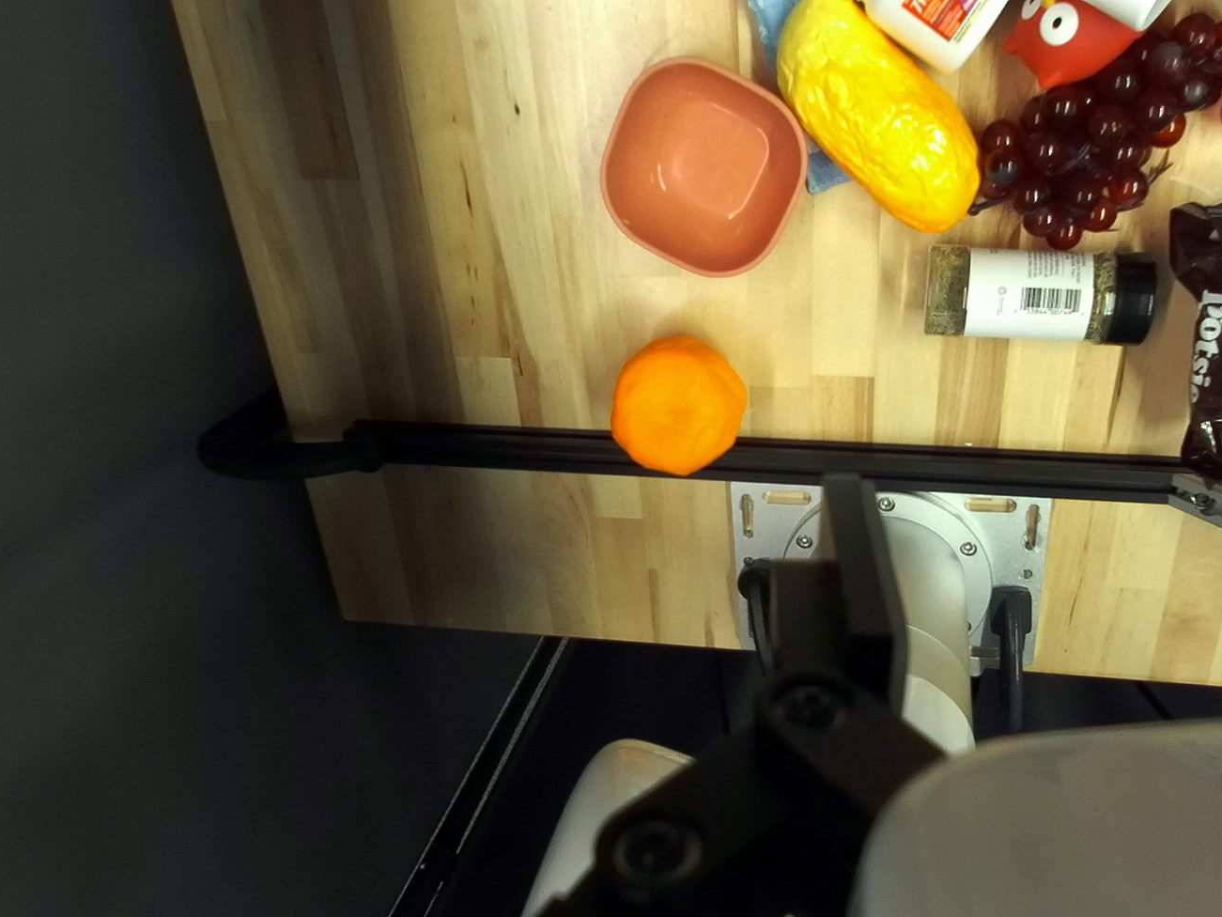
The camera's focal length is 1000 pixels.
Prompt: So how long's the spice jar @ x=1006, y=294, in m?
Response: 0.106 m.

